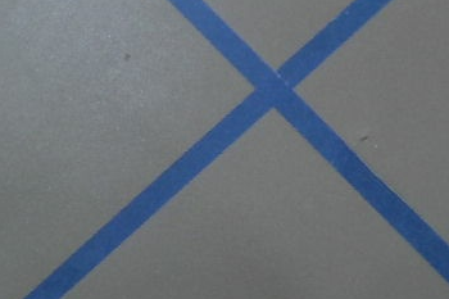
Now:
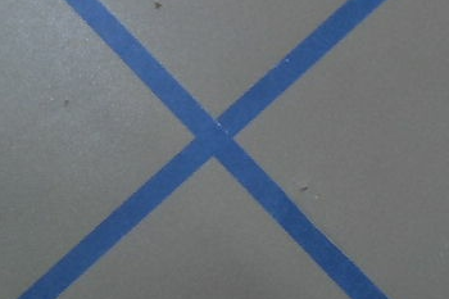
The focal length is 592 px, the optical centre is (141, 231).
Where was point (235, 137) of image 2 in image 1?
[295, 88]
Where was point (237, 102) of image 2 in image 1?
[297, 53]
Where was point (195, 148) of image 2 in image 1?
[255, 99]
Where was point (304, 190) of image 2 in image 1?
[365, 139]
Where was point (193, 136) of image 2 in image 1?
[253, 88]
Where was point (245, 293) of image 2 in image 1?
[305, 240]
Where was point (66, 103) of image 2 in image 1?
[126, 57]
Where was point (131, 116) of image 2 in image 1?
[191, 69]
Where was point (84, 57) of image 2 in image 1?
[143, 11]
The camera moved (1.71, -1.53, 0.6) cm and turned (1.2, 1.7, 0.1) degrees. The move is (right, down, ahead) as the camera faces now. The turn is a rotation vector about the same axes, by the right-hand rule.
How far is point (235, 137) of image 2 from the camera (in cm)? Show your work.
In image 1: (295, 88)
Lens distortion: small
Without the rotation = (295, 88) rotated by (-1.2, -1.7, -0.1) degrees = (275, 102)
Shift in x = 275 - 235 = 40 px
Pixels from centre = 275 - 141 = 134 px
Depth = (focal length * move right - pixels from centre * move ahead) / shift = (592 * 1.71 - 134 * 0.6) / 40 = (1012.32 - 80.4) / 40 = 931.92 / 40 = 23.3 cm
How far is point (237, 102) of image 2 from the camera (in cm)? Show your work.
In image 1: (297, 53)
Lens distortion: small
Without the rotation = (297, 53) rotated by (-1.2, -1.7, -0.1) degrees = (277, 67)
Shift in x = 277 - 237 = 40 px
Pixels from centre = 277 - 141 = 136 px
Depth = (focal length * move right - pixels from centre * move ahead) / shift = (592 * 1.71 - 136 * 0.6) / 40 = (1012.32 - 81.6) / 40 = 930.72 / 40 = 23.3 cm
